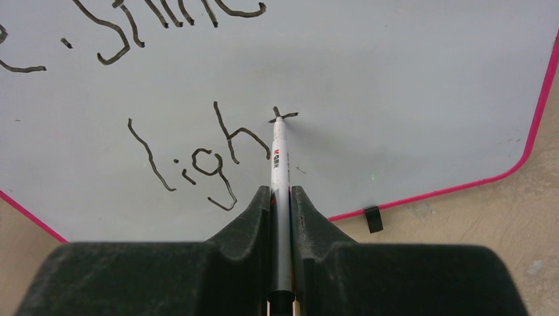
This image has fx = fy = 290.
Say which is nearer to the lens: point (518, 141) or point (134, 116).
Answer:
Going with point (134, 116).
Next, the distance between point (233, 248) and point (545, 51). (in meters)
Answer:
Looks like 0.226 m.
Is point (166, 156) less than 0.1 m from the camera?
Answer:
No.
How far away does point (486, 295) sit from the point where this was shot? (in meters)
Answer:
Looks like 0.030 m.
Quick one: point (233, 248) or point (545, 51), which is farther out from the camera?
Answer:
Point (545, 51).
